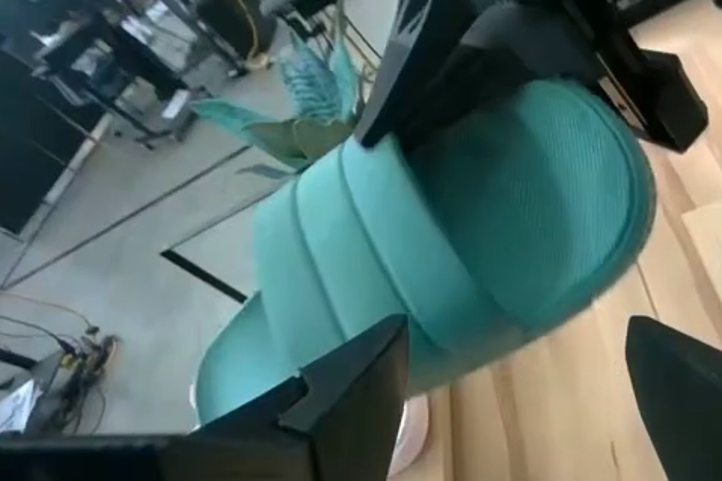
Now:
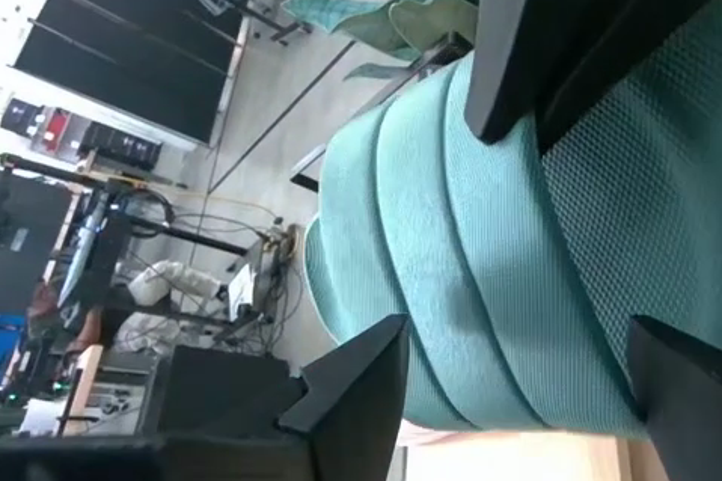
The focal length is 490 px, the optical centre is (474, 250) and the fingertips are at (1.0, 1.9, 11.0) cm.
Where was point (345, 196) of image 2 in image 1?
[274, 240]
